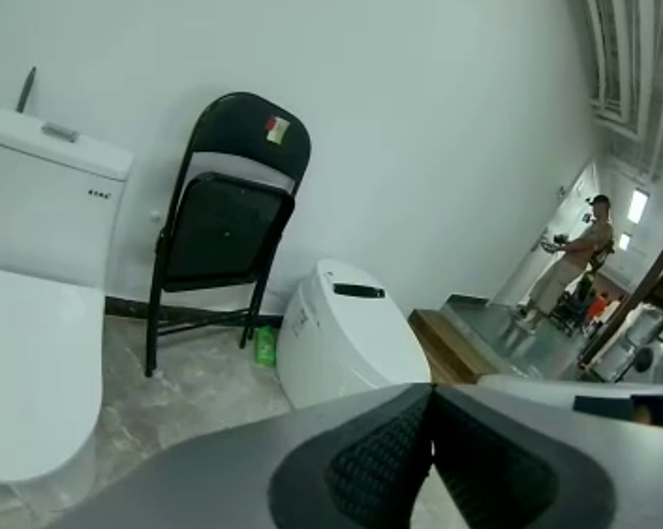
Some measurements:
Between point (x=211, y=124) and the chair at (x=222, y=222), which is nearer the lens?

Point (x=211, y=124)

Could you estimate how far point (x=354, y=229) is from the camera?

1.41 m

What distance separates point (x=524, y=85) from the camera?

1.23 m

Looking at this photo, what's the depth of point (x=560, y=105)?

1.44 m

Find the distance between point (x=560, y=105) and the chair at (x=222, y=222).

2.31 m

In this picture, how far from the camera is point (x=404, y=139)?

1.21 m

